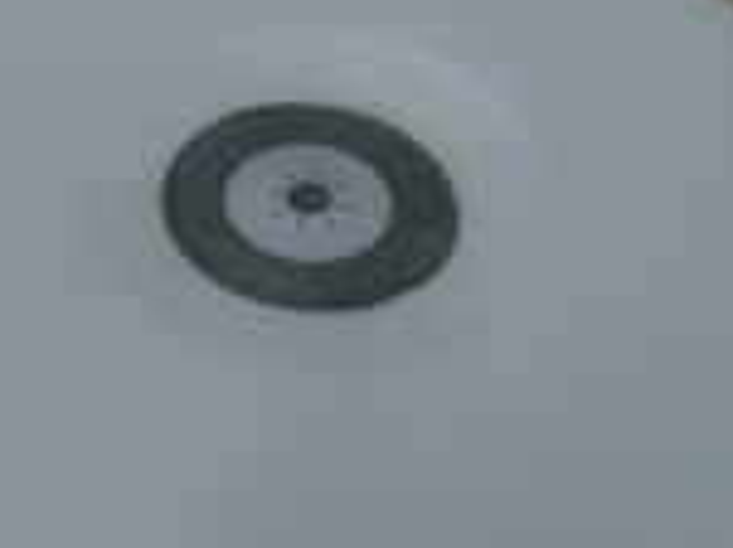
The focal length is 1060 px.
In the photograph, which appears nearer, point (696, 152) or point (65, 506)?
point (65, 506)

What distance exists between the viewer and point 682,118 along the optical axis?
75 millimetres

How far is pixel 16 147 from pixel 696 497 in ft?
0.143

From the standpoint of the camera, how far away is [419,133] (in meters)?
0.070

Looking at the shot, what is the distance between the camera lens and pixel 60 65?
0.070 metres

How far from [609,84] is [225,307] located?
33mm

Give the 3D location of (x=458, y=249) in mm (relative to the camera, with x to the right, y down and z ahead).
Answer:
(5, -1, 64)

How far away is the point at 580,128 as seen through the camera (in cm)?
7.3

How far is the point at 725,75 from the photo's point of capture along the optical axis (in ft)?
0.256

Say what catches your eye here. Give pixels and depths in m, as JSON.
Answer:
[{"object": "white cylinder", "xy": [332, 385], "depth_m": 0.056}]

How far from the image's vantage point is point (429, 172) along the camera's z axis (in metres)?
0.068

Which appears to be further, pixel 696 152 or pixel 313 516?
pixel 696 152

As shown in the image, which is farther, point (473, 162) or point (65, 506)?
point (473, 162)

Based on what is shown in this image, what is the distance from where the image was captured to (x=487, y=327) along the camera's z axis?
60mm

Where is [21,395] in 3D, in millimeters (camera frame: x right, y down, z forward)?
(-18, 6, 52)

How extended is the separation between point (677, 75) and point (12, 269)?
0.047m

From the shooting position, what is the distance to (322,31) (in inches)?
2.98
